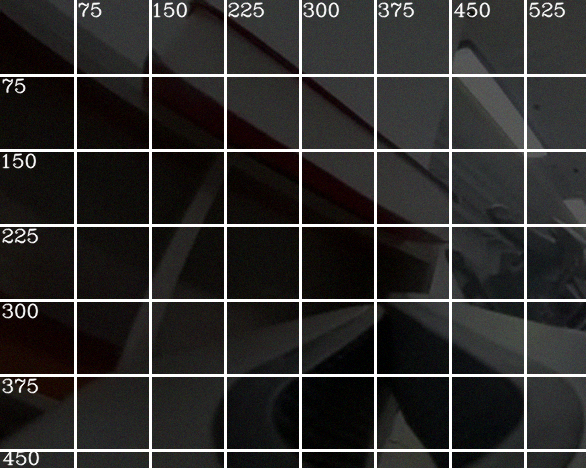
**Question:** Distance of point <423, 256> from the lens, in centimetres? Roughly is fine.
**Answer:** Around 33 cm.

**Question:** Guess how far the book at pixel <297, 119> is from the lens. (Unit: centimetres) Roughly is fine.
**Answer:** Around 19 cm.

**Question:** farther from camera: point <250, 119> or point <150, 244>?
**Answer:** Point <150, 244>.

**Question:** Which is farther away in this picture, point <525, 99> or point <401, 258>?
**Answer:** Point <525, 99>.

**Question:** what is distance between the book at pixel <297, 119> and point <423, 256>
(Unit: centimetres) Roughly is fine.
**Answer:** Around 23 cm.

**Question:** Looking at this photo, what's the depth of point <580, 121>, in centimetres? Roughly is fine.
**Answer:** Around 158 cm.

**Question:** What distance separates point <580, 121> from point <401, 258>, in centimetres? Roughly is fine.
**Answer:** Around 250 cm.

